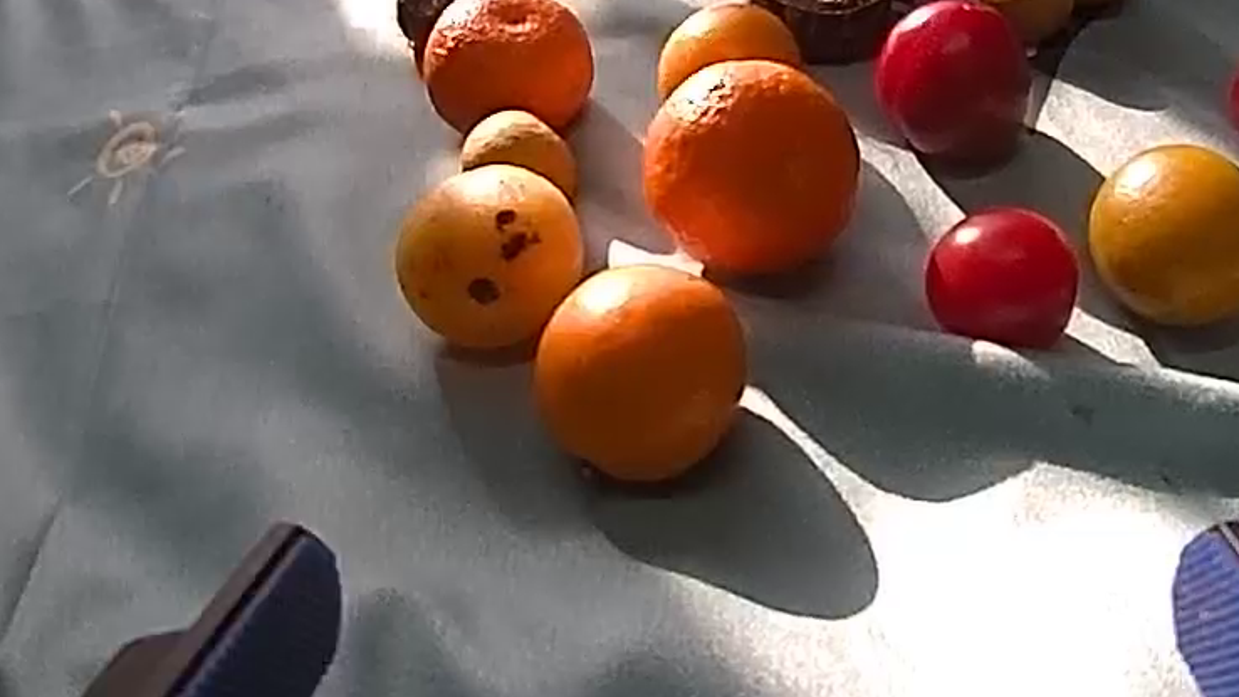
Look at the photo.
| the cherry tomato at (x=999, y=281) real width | 3.0 cm |
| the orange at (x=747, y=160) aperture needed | 4.4 cm |
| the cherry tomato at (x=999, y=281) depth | 19.7 cm |
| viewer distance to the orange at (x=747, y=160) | 20.6 cm |
